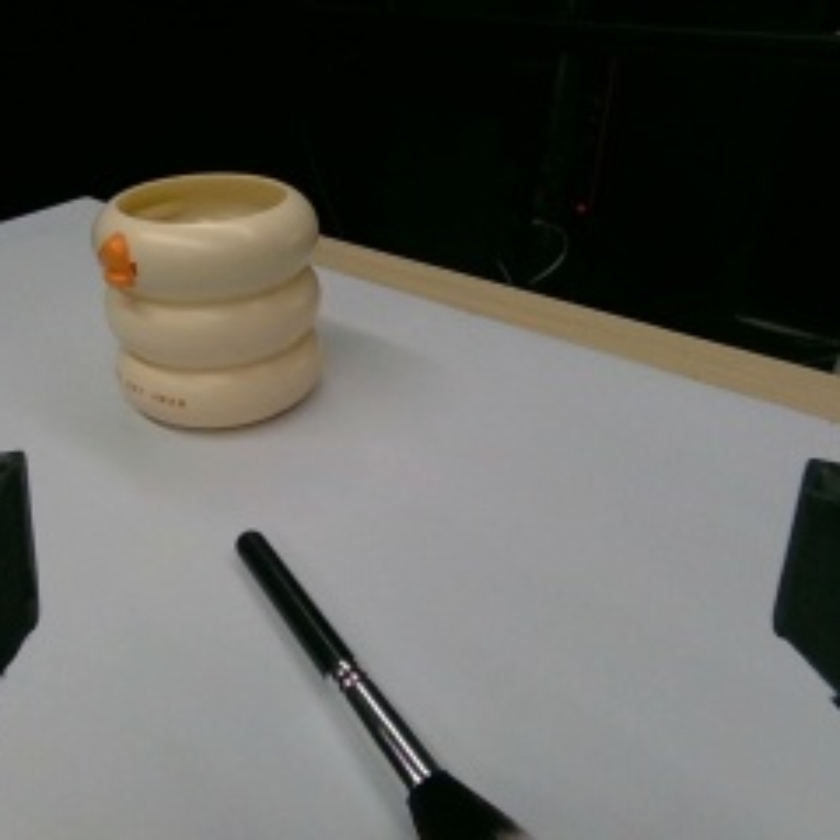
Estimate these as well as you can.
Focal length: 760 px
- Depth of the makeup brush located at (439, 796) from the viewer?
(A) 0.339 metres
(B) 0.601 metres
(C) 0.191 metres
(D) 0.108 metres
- (C)
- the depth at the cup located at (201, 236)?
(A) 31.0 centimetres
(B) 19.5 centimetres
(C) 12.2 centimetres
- (A)
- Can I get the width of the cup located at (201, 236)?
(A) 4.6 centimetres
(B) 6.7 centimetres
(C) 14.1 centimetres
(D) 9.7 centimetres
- (D)
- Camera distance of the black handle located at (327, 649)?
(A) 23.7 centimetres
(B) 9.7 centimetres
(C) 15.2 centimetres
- (A)
